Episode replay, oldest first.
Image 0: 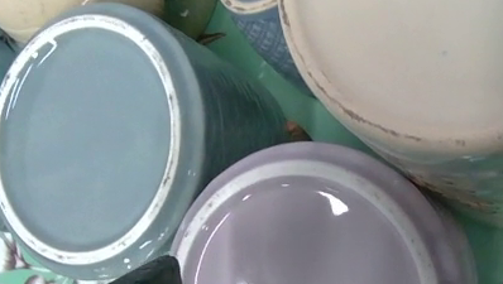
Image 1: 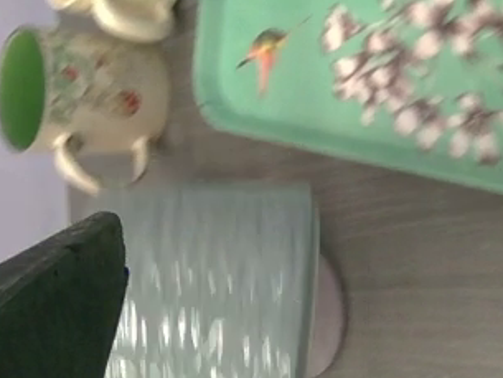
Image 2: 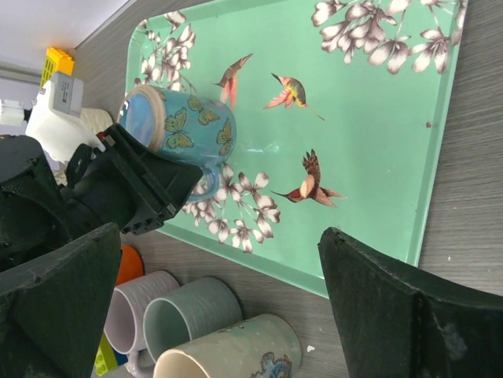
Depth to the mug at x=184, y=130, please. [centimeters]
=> 35cm
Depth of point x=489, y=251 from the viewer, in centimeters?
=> 27cm
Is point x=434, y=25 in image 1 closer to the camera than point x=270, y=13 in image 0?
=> no
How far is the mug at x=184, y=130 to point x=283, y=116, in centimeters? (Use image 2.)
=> 11cm
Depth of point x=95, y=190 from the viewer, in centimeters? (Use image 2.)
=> 27cm
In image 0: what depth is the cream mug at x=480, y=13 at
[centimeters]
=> 9cm
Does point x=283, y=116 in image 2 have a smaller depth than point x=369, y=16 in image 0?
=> no
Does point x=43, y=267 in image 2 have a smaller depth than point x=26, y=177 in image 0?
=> yes
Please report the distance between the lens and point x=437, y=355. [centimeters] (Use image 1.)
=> 41cm
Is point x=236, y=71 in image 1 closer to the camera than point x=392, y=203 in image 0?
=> no
